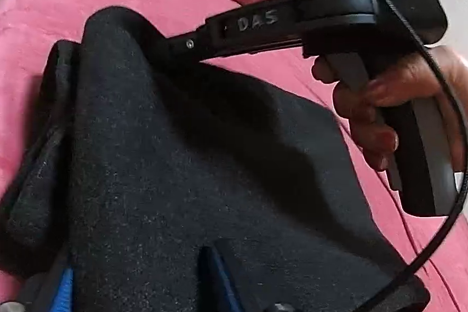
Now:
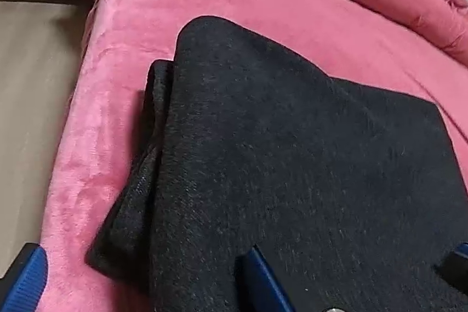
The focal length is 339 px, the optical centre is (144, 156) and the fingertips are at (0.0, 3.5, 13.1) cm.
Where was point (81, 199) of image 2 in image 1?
out of view
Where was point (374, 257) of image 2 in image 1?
[289, 254]
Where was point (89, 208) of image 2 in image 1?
out of view
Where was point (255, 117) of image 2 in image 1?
[165, 108]
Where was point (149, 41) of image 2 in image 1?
[51, 25]
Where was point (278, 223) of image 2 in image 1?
[200, 216]
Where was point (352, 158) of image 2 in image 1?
[258, 155]
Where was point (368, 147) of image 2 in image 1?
[269, 144]
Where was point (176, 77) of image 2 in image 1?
[84, 59]
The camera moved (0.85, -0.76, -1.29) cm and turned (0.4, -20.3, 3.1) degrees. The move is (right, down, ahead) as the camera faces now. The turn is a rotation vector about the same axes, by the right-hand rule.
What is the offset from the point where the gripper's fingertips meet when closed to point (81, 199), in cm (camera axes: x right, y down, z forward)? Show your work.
Same point in image 1: out of view, so can't triangulate
Estimated depth ≈ 20.8 cm
Right of the camera = (x − centre x) × depth / focal length = (81 − 144) × 20.8 / 339 = -3.9 cm
Down from the camera = (y − centre y) × depth / focal length = (199 − 156) × 20.8 / 339 = 2.6 cm
From the fingertips = (right, down, depth) − fingertips = (-3.9, 2.6, 20.8) − (0.0, 3.5, 13.1) = (-3.9, -0.9, 7.7) cm
Would the fingertips close on that exact spot? no
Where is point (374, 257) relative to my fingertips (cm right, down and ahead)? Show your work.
Same point in image 1: (289, 254)
Lens distortion: too large to triangulate
Estimated depth ≈ 16.0 cm
Right of the camera ≈ 13.7 cm
Down from the camera ≈ 6.0 cm
From the fingertips = (right, down, depth) − fingertips = (13.7, 6.0, 16.0) − (0.0, 3.5, 13.1) = (13.7, 2.5, 2.9) cm
Would the fingertips close on that exact spot? no
